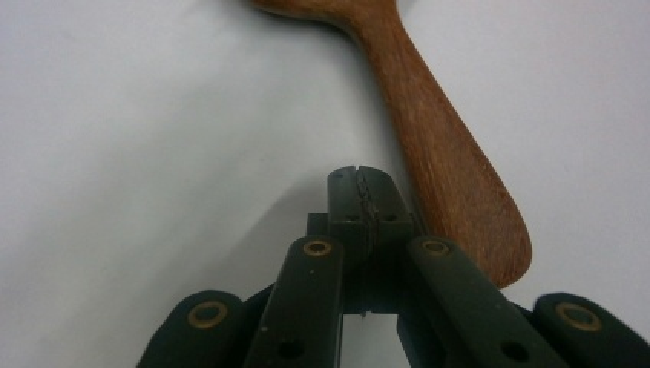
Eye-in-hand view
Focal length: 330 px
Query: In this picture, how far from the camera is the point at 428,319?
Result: 6.2 cm.
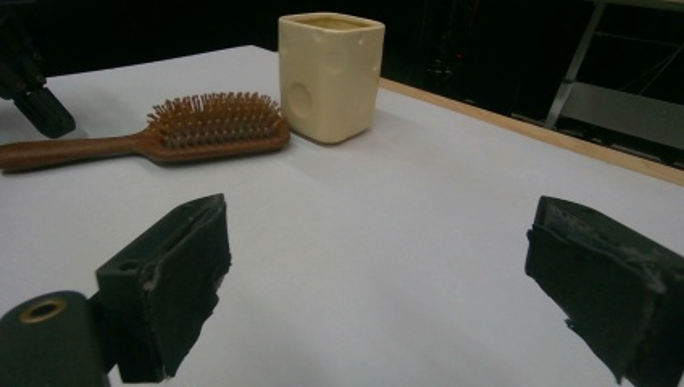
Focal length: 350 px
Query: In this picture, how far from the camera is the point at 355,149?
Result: 35.5 cm.
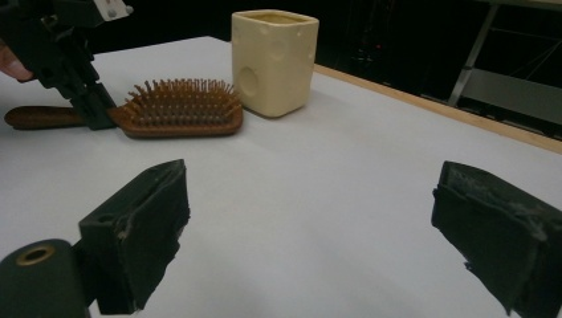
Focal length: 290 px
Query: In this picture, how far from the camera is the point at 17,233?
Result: 19.6 cm.
